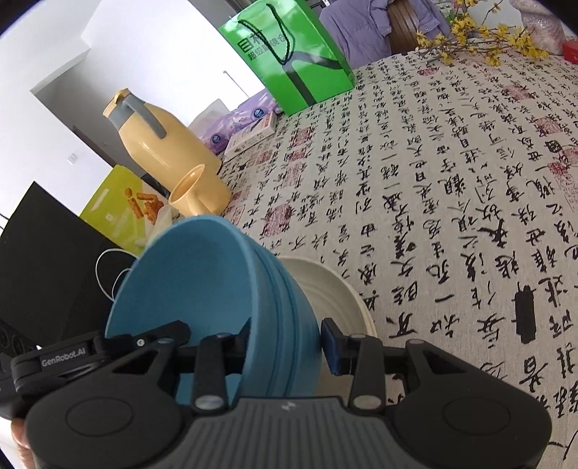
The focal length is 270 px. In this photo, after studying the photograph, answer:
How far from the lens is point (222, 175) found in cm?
56.0

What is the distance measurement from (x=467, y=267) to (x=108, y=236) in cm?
59.6

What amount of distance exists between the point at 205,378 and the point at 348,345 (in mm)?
57

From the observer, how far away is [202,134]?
0.629 metres

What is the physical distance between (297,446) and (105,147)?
4.632m

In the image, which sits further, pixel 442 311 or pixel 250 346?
pixel 442 311

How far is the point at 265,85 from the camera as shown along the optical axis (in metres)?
0.495

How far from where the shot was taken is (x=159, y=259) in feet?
0.564

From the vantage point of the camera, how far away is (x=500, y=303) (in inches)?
5.79

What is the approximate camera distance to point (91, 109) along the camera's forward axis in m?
2.558

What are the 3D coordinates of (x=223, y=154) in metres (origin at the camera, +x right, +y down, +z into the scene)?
(-0.169, -0.274, 0.639)

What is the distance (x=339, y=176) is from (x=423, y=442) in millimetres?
322

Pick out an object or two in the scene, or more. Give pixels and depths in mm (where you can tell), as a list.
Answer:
- yellow jug (159,144): 481 mm
- blue bowls (195,281): 184 mm
- cream plate (325,285): 209 mm
- black box (43,260)

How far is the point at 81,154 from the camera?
6.370 ft

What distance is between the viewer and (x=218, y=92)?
7.994ft

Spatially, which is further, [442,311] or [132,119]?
[132,119]

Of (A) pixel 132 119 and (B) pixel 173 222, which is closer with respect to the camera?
(A) pixel 132 119

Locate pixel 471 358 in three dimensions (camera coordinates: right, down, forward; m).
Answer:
(0.123, 0.066, 0.143)
